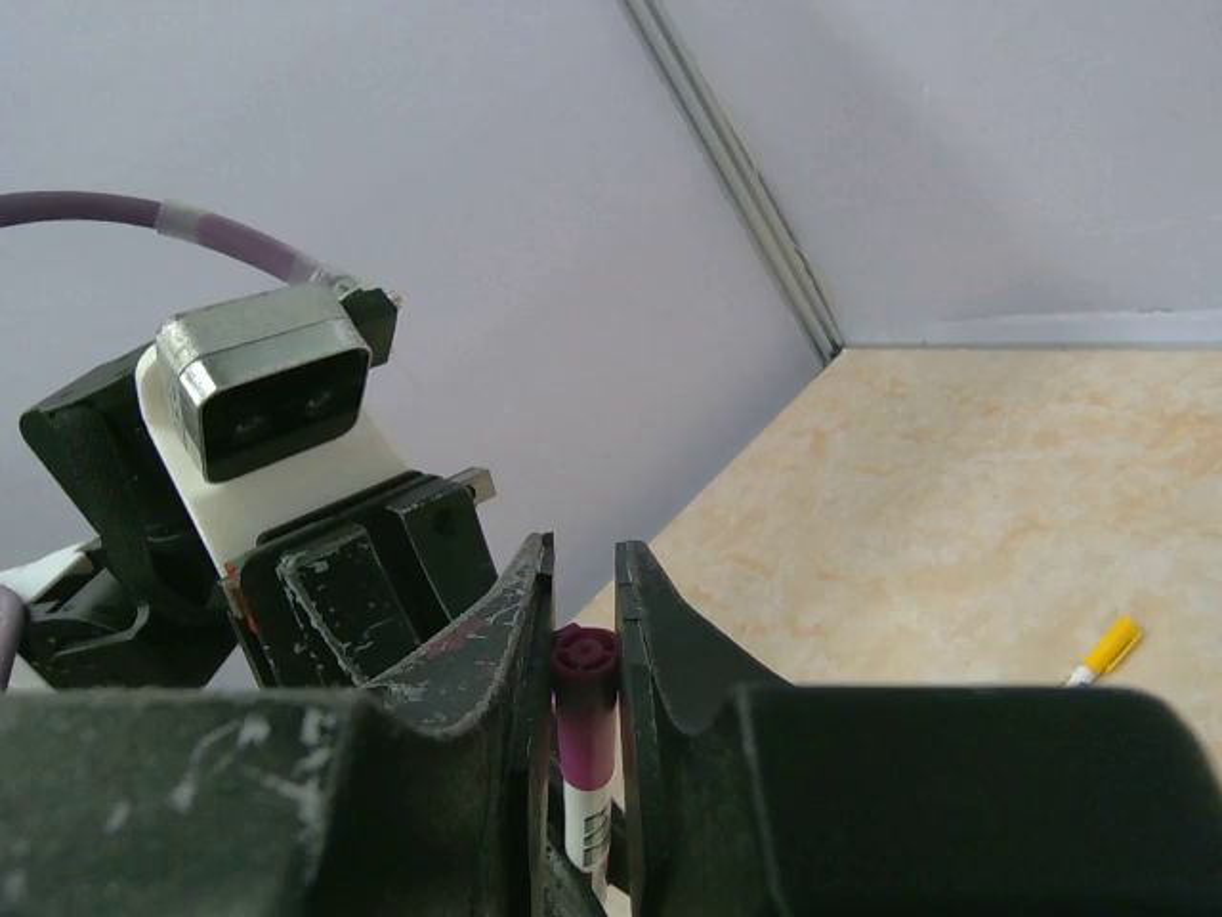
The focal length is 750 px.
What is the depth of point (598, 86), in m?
0.810
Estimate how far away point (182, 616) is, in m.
0.271
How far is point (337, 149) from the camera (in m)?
0.704
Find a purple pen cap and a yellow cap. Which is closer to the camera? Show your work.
Purple pen cap: at (583, 654), depth ~ 12.9 cm
Yellow cap: at (1121, 639), depth ~ 43.2 cm
Compare the depths: 12.9 < 43.2
Closer to the camera: purple pen cap
